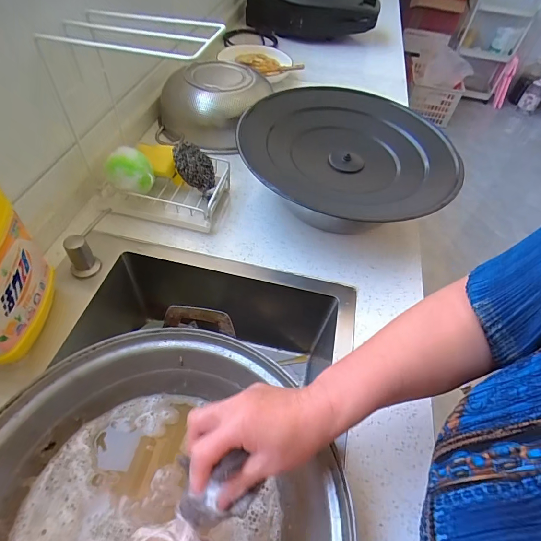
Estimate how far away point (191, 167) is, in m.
0.556
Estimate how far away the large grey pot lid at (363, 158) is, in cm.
59.3
